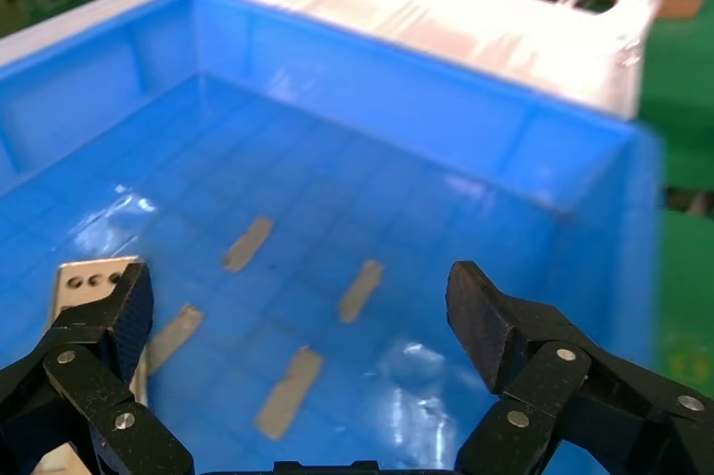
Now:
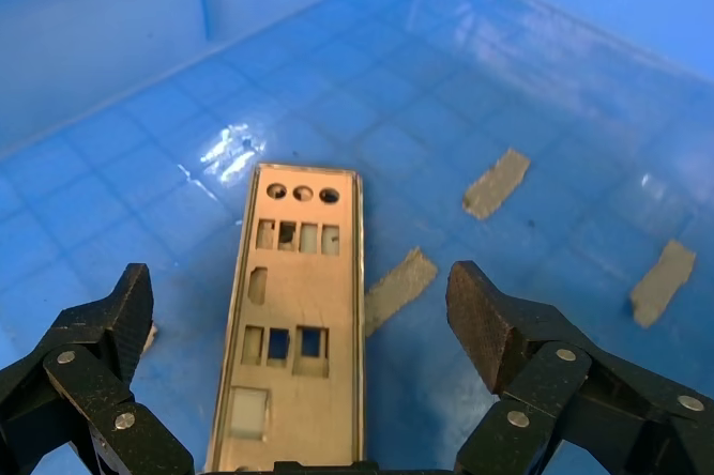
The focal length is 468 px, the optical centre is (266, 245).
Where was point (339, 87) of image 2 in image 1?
[130, 191]
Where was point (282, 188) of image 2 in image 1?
[79, 280]
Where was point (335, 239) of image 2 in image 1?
hidden
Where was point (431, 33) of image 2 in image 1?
[201, 138]
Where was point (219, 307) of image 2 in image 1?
hidden
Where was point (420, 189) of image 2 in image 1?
[192, 258]
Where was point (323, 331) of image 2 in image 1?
hidden
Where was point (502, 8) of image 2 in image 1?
[254, 110]
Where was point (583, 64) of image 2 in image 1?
[311, 144]
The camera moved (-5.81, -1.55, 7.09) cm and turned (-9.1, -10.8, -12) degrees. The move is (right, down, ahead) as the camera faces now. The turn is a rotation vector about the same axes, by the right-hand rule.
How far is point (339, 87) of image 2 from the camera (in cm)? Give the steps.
In image 1: (130, 191)
Lens distortion: small
Corrected for the turn = (130, 191) rotated by (9.1, 10.8, 12) degrees = (240, 99)
Shift in x = 240 − 339 = -99 px
Pixels from centre = 240 − 266 = -26 px
Depth = (focal length × move right − pixels from centre × move ahead) ÷ shift = (468 × (-5.81) − (-26) × 7.09) ÷ (-99) = (-2719.08 − (-184.34)) ÷ (-99) = -2534.74 ÷ (-99) = 25.6 cm
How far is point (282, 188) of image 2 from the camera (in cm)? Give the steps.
In image 1: (79, 280)
Lens distortion: small
Corrected for the turn = (79, 280) rotated by (9.1, 10.8, 12) degrees = (178, 177)
Shift in x = 178 − 282 = -104 px
Pixels from centre = 178 − 266 = -88 px
Depth = (focal length × move right − pixels from centre × move ahead) ÷ shift = (468 × (-5.81) − (-88) × 7.09) ÷ (-104) = (-2719.08 − (-623.92)) ÷ (-104) = -2095.16 ÷ (-104) = 20.1 cm
